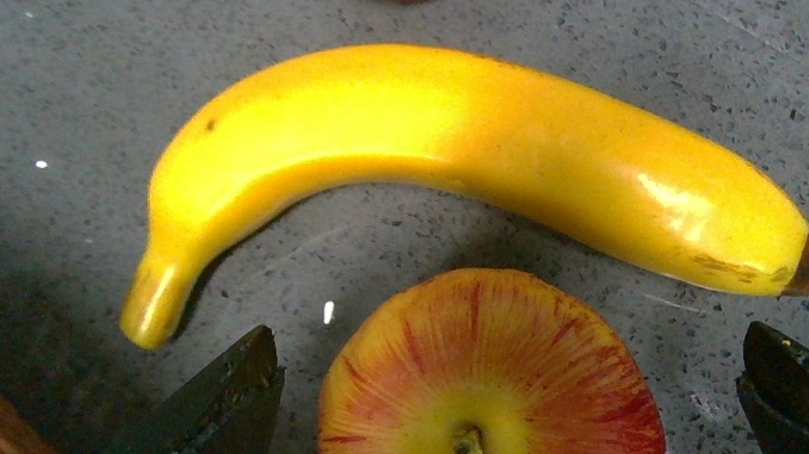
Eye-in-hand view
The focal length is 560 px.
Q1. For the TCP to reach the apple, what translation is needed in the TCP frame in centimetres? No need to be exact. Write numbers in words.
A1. left: zero centimetres / down: one centimetre / back: one centimetre

